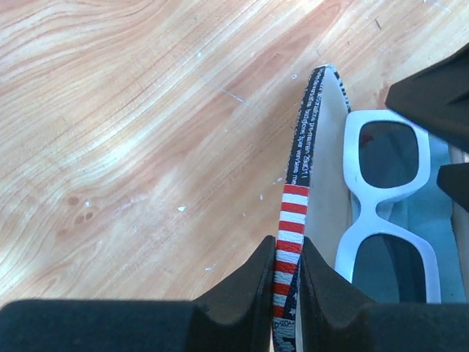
Operator: Give me the side offset to the light blue cloth located at (421, 213), measured from the fingertips.
[A] right 0.067 metres [B] left 0.067 metres
Robot: [A] right 0.067 metres
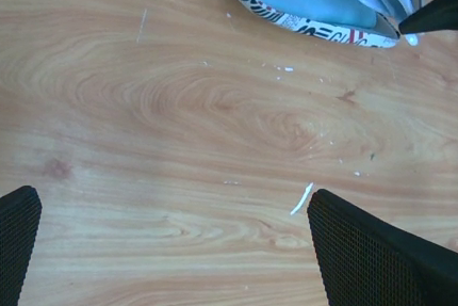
Operator: Give me the side offset to the light blue cloth located at (320, 1), measured from the fingertips.
[A] right 0.098 metres [B] left 0.098 metres
Robot: [A] right 0.098 metres
